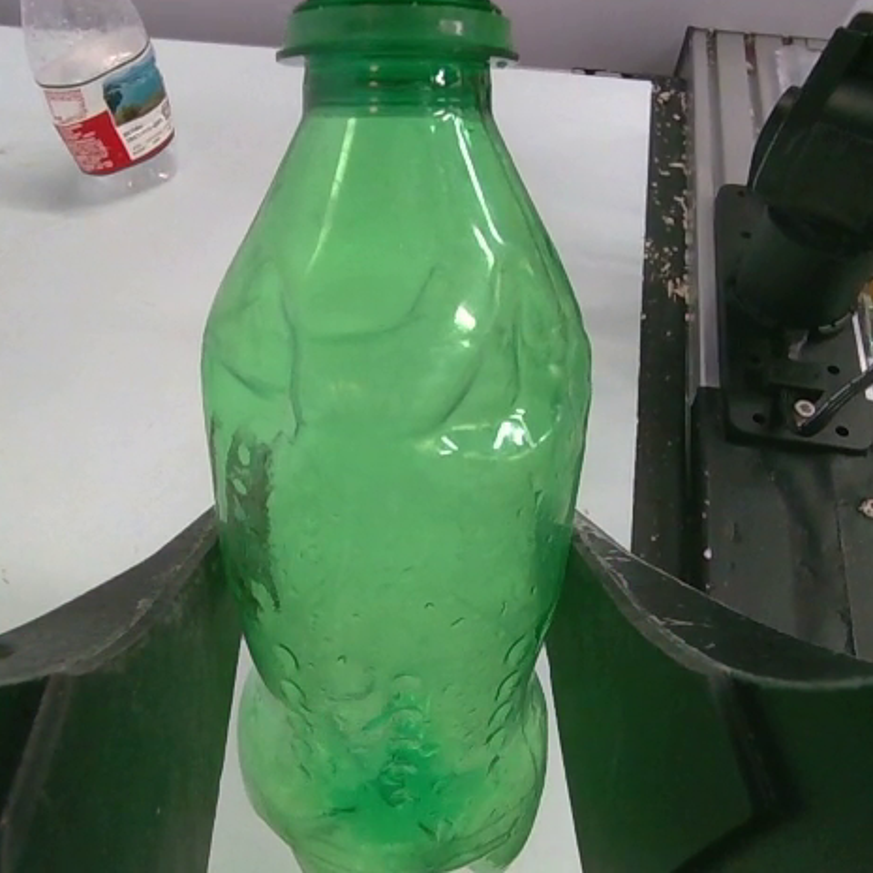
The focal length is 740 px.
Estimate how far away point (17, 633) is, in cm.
8.5
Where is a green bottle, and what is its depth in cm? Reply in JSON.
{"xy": [397, 361], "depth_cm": 9.5}
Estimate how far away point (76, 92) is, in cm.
43.4
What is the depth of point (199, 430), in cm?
38.5
